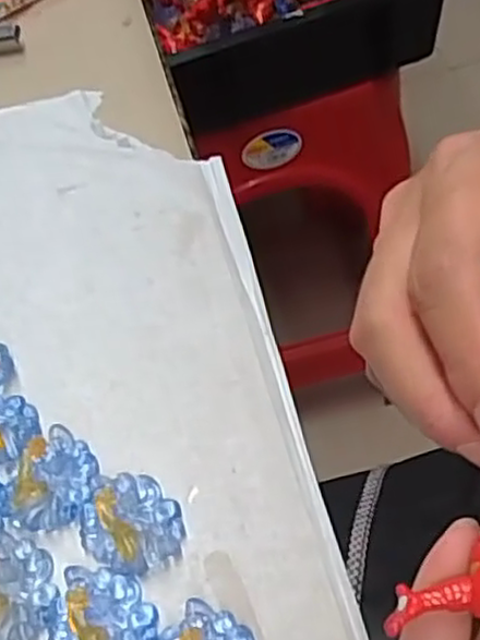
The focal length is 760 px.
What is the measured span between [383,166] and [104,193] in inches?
21.24

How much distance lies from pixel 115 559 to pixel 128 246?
0.459 ft

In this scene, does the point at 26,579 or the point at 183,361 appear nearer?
the point at 26,579

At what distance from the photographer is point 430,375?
175 millimetres

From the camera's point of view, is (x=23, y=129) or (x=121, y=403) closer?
(x=121, y=403)

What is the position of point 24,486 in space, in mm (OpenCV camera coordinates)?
(-72, 56, 246)

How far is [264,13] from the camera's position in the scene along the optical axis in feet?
2.466

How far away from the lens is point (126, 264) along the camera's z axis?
315 mm

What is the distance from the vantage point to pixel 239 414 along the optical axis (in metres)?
0.265

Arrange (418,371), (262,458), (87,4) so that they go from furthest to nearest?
(87,4) → (262,458) → (418,371)

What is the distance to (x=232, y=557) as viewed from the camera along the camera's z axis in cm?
23.1

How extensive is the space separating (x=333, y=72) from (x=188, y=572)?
598 mm

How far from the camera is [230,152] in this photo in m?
0.769

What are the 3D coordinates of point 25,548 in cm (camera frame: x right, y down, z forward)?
(-7.0, 7.4, 23.8)

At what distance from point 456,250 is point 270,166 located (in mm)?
640

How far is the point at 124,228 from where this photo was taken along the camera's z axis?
12.96 inches

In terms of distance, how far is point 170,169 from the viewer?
0.345 metres

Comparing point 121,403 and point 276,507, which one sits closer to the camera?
point 276,507

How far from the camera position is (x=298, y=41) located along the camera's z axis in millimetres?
684

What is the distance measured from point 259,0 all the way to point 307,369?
0.418 metres

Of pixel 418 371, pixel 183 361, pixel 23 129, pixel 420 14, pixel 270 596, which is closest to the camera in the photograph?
pixel 418 371

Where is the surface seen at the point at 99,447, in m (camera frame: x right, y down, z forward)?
(-0.049, 0.045, 0.259)

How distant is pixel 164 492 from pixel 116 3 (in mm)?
314
